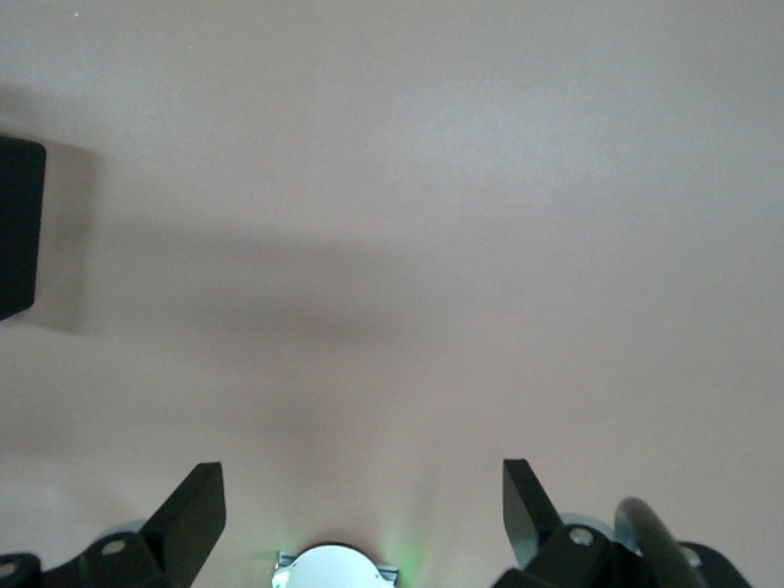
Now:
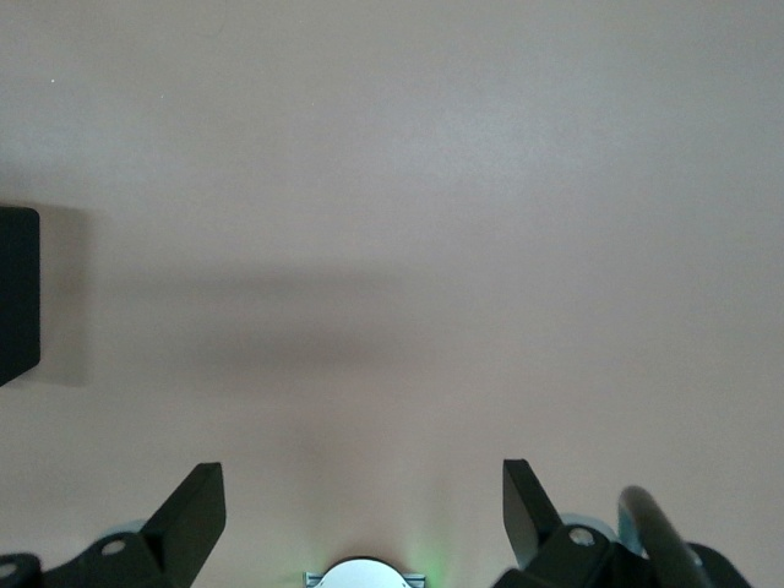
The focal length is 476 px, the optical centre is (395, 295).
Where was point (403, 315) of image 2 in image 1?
[412, 306]
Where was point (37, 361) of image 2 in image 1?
[30, 304]
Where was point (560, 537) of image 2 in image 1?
on the gripper
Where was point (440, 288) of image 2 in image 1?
[454, 283]
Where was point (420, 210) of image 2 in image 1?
[445, 200]
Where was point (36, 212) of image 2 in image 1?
[43, 148]
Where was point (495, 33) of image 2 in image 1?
[548, 27]
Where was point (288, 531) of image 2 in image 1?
[266, 507]
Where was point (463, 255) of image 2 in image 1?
[482, 253]
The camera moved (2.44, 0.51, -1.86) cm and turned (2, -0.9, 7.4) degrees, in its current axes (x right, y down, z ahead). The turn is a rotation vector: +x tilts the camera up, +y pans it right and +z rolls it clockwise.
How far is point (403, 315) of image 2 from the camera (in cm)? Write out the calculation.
In image 1: (412, 306)
Lens distortion: small
With the camera's turn undone = (412, 306) rotated by (-2, 0.9, -7.4) degrees = (422, 320)
Parallax in x = 422 − 403 = 19 px
Pixels from centre = 422 − 395 = 27 px
Depth = (focal length × move right − pixels from centre × move ahead) / parallax = (476 × 2.44 − 27 × (-1.86)) / 19 = (1161.44 − (-50.22)) / 19 = 1211.66 / 19 = 63.8 cm
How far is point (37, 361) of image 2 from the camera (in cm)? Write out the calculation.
In image 1: (30, 304)
Lens distortion: small
With the camera's turn undone = (30, 304) rotated by (-2, 0.9, -7.4) degrees = (46, 366)
Parallax in x = 46 − 37 = 9 px, too small to triangulate
Estimated depth ≈ 65.9 cm
